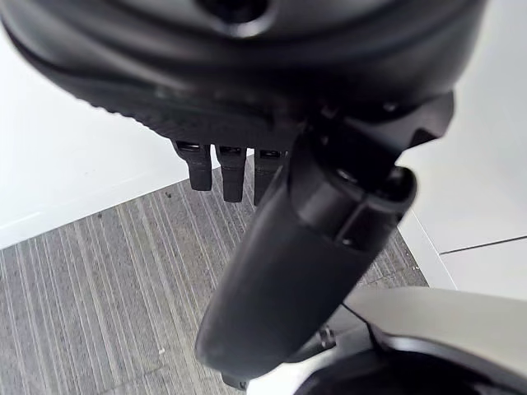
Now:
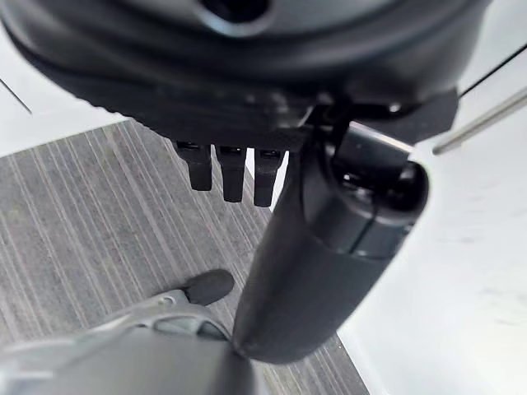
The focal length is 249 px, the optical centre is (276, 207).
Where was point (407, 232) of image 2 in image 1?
on the gripper
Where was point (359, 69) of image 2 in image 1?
on the gripper
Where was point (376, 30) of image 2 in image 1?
on the gripper
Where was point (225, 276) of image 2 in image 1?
hidden
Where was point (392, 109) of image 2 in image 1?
on the gripper
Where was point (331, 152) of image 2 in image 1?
on the gripper
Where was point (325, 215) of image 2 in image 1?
on the gripper
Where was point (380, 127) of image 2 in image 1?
on the gripper
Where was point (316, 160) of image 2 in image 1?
on the gripper
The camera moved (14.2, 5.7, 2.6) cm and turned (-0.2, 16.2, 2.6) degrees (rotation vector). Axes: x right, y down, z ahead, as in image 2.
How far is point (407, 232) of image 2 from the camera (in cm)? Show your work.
Match in image 1: it moves with the camera, so can't triangulate
Estimated depth ~ 5.3 cm
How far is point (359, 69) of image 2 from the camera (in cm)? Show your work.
Match in image 1: it moves with the camera, so can't triangulate
Estimated depth ~ 4.4 cm
